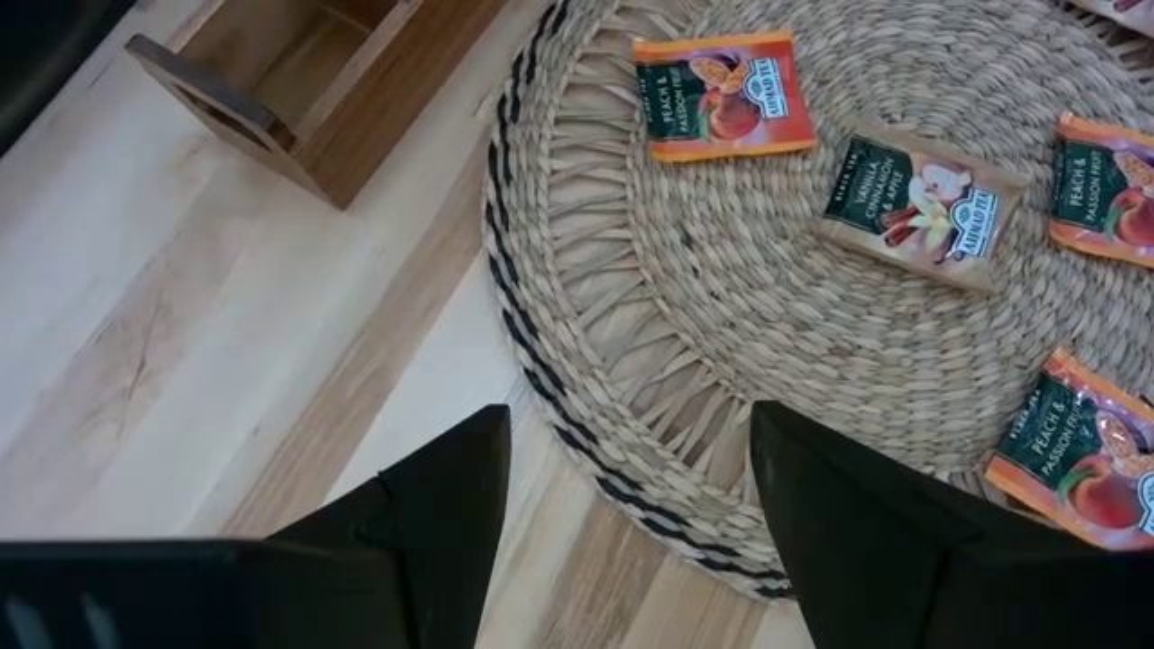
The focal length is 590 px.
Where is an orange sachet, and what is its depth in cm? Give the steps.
Pixel: (723, 101)
Opposite edges: (642, 103), (798, 87)
Span in pixels = √((798 − 642)² + (103 − 87)²) = 157 px
Real span ≈ 7.2 cm
Distance from the camera = focal length × real span / span in pixels = 590 × 7.2 / 157 = 27.1 cm
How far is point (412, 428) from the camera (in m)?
0.242
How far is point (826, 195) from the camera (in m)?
0.260
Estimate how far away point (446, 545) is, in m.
0.073
